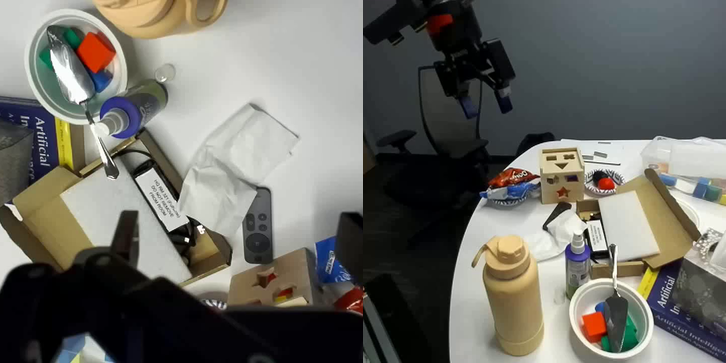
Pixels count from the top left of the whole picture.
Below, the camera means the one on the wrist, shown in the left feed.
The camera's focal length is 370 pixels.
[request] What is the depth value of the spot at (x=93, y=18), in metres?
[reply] Its depth is about 0.474 metres.
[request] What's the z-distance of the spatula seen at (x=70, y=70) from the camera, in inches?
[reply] It's roughly 19.8 inches from the lens.
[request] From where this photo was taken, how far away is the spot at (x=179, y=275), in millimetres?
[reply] Looks like 606 millimetres.
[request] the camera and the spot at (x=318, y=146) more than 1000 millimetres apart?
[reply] Nope
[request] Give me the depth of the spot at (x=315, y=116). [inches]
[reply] Looks like 20.5 inches.
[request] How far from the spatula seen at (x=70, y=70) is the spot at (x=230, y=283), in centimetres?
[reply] Around 42.1 centimetres, point to point.
